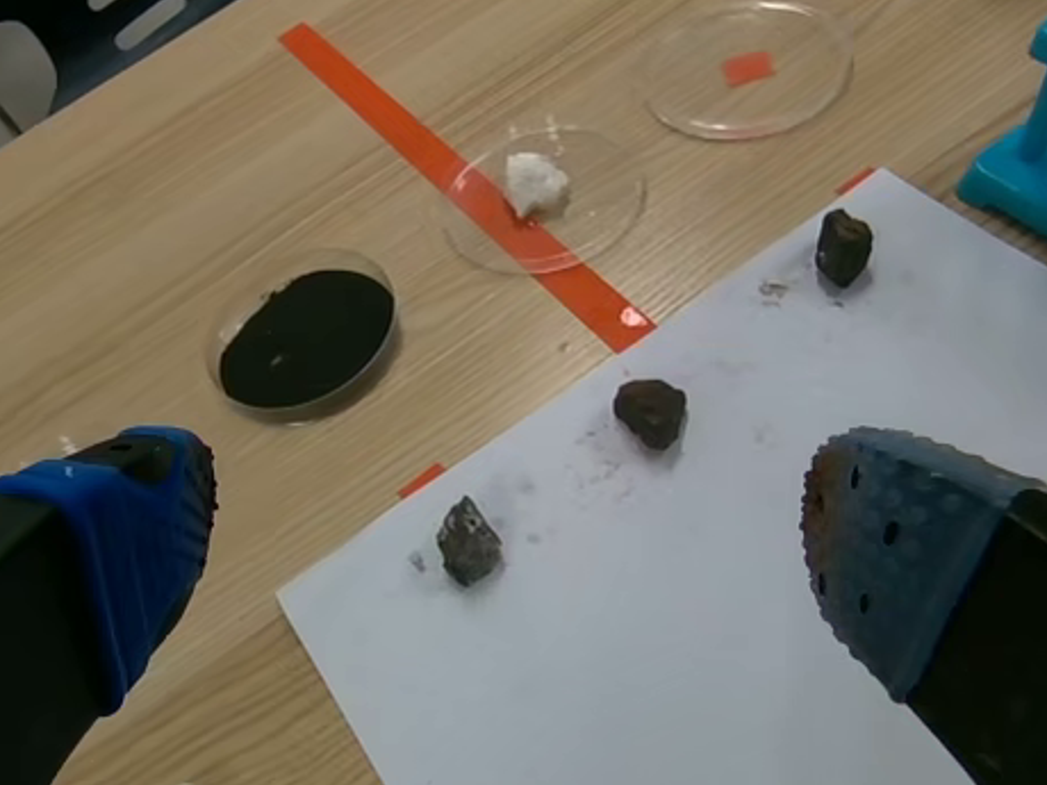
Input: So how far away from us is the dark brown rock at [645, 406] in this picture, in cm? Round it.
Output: 32 centimeters
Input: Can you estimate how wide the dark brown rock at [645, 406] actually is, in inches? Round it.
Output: 1 inch
